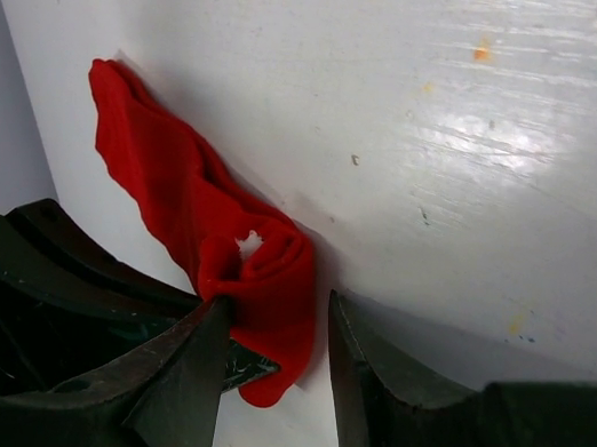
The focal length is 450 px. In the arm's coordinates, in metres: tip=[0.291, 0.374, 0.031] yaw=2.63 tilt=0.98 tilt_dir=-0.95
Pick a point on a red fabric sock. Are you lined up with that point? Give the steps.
Red fabric sock: pixel (194, 208)
Spot straight below the gripper: (293, 298)
Offset right in the image ≈ -0.059 m
Offset up in the image ≈ 0.014 m
Image right, in the arm's axes = (cos(yaw), sin(yaw)) = (cos(2.63), sin(2.63)) = (-0.872, 0.490)
Image up, in the arm's axes = (-sin(yaw), cos(yaw)) = (-0.490, -0.872)
Move = offset right · image right + offset up · image up = -0.059 · (-0.872, 0.490) + 0.014 · (-0.490, -0.872) = (0.045, -0.041) m
Goal = tip + move = (0.291, 0.374) + (0.045, -0.041) = (0.336, 0.333) m
Length of the move = √(0.045² + (-0.041)²) = 0.061 m
Lined up (within 0.02 m)? 0.061 ≥ 0.02, so no
